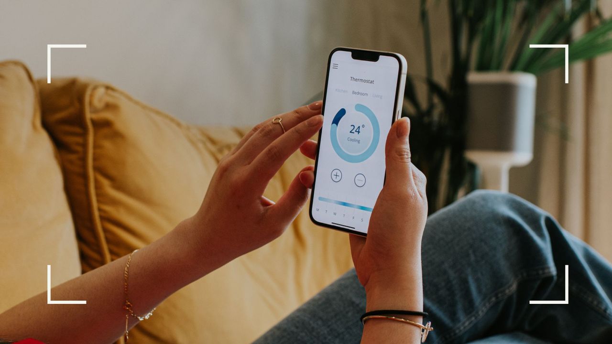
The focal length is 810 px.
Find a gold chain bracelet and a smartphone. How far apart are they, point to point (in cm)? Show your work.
Gold chain bracelet: pixel (128, 302), depth ≈ 66.9 cm
Smartphone: pixel (355, 135), depth ≈ 67.8 cm
Difference across the image ≈ 23.2 cm
Depth difference = 67.8 - 66.9 = 0.9 cm
Total distance = √(difference across the image² + depth difference²) = √(23.2² + 0.9²) = 23.2 cm
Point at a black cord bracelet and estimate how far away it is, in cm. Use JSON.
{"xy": [393, 313], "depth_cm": 57.8}
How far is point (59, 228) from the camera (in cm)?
76.8
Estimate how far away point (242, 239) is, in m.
0.641
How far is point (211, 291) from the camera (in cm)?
81.9
